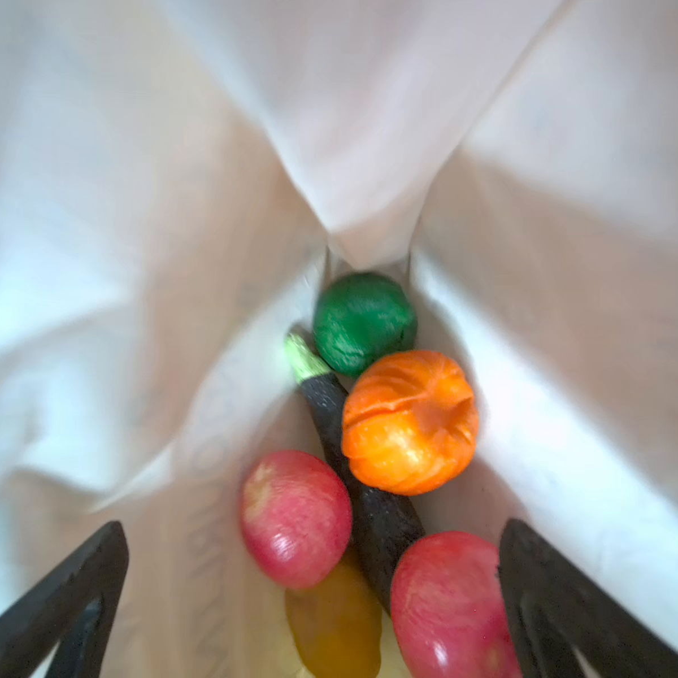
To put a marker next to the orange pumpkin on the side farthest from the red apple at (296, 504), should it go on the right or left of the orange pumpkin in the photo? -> Right.
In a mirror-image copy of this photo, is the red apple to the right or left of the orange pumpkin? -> Right.
